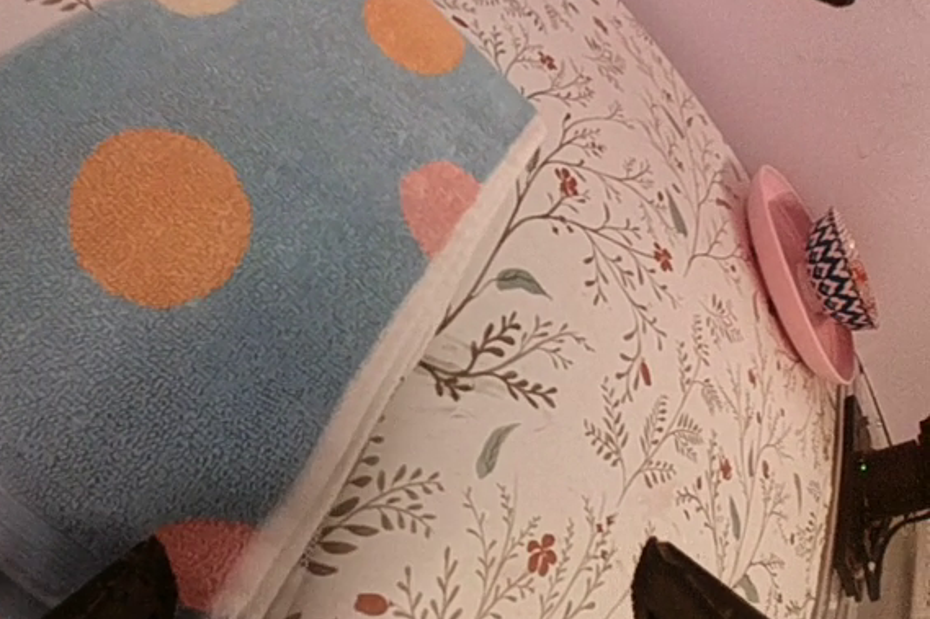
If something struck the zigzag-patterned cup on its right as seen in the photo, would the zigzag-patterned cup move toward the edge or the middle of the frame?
the middle

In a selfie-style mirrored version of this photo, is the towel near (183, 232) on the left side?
no

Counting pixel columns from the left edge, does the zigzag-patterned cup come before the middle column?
no

